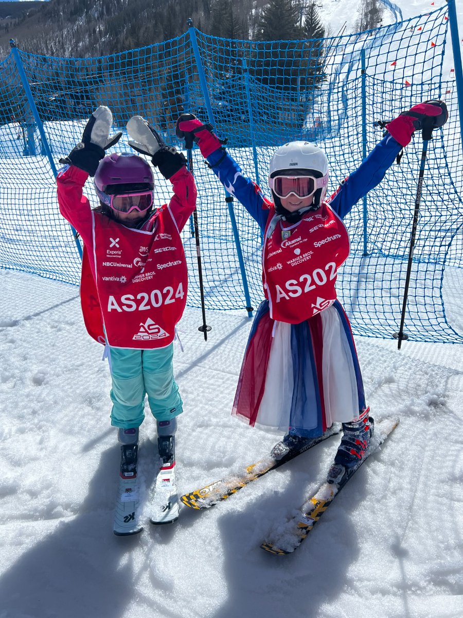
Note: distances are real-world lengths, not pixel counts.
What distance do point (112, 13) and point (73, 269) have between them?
245 feet

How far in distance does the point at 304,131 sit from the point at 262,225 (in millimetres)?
6779

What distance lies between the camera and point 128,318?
241 cm

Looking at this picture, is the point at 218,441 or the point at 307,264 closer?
the point at 307,264

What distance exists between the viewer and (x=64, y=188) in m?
2.38

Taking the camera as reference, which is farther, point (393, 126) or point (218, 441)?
point (218, 441)

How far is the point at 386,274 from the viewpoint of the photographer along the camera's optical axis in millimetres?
5383

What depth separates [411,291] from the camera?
4848 mm

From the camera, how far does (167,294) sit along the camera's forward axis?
96.3 inches

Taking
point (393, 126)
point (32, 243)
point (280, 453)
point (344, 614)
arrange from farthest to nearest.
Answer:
point (32, 243) → point (280, 453) → point (393, 126) → point (344, 614)

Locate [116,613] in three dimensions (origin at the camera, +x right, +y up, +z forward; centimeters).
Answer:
(-52, -138, 195)

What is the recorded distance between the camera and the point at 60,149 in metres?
11.3

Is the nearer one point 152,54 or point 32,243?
point 152,54

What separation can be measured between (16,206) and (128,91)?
15.5 ft

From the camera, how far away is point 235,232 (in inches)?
162

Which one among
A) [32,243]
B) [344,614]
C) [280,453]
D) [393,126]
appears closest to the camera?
[344,614]

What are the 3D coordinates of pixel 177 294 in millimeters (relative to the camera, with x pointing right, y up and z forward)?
(-312, 82, 2492)

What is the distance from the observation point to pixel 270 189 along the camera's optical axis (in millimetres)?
2338

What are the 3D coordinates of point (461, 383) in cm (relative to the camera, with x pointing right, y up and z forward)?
(176, -57, 328)

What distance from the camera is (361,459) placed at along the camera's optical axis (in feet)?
8.52

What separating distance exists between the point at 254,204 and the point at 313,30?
26.7 m

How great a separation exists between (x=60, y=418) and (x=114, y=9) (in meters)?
78.7

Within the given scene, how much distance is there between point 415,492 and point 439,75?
8.87 feet
